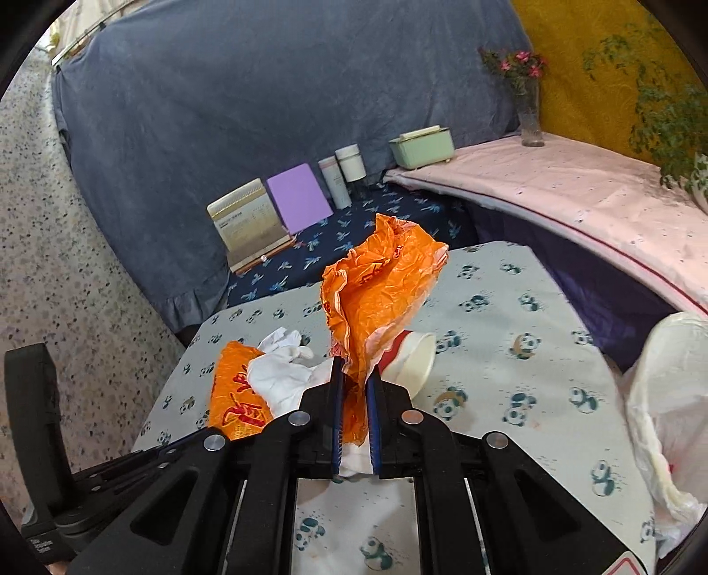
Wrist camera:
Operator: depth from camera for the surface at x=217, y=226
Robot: About 813mm
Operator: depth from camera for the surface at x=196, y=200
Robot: About 761mm
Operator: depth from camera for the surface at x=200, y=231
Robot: About 803mm
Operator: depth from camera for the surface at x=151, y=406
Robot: About 565mm
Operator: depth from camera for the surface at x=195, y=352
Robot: About 477mm
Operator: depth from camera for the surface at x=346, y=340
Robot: About 106mm
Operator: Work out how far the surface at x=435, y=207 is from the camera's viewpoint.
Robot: About 698mm
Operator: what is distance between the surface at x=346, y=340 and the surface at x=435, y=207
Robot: About 683mm
